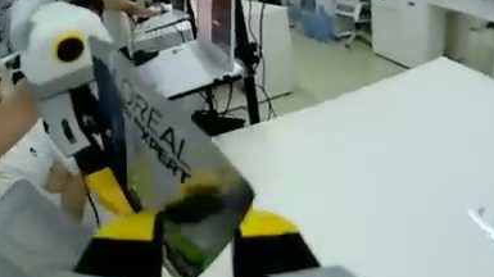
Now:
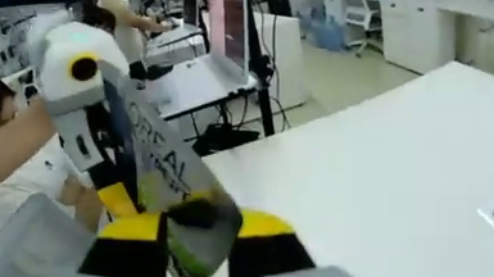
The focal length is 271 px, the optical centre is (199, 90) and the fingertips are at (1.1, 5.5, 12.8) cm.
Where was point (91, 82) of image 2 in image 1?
[78, 63]
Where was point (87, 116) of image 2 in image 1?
[72, 100]
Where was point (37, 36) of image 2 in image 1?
[22, 17]
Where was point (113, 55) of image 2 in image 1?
[102, 34]
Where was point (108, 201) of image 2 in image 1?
[94, 188]
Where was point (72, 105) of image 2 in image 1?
[57, 89]
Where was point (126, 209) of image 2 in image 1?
[114, 196]
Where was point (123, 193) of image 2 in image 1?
[111, 178]
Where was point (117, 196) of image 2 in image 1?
[105, 182]
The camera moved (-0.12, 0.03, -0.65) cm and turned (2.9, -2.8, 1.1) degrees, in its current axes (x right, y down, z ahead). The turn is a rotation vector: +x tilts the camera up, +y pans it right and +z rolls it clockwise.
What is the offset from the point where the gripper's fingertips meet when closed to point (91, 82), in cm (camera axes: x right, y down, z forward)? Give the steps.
Same point in image 1: (78, 63)
Lens distortion: small
Without the rotation = (78, 63) rotated by (-2.9, 2.8, -1.1) degrees = (94, 79)
Shift in x = 94 - 91 = 3 px, too small to triangulate
Depth by eye ≈ 21.5 cm
Right of the camera ≈ -9.0 cm
Down from the camera ≈ -0.6 cm
From the fingertips = (right, down, depth) - fingertips = (-9.0, -0.6, 21.5) - (1.1, 5.5, 12.8) = (-10.1, -6.1, 8.7) cm
Is that point where the fingertips would close? no
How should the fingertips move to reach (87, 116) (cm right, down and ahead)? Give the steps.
Same point in image 1: (72, 100)
Lens distortion: too large to triangulate
Depth by eye ≈ 22.5 cm
Right of the camera ≈ -9.9 cm
Down from the camera ≈ 2.3 cm
From the fingertips = (right, down, depth) - fingertips = (-9.9, 2.3, 22.5) - (1.1, 5.5, 12.8) = (-11.0, -3.2, 9.7) cm
Is that point where the fingertips would close? no
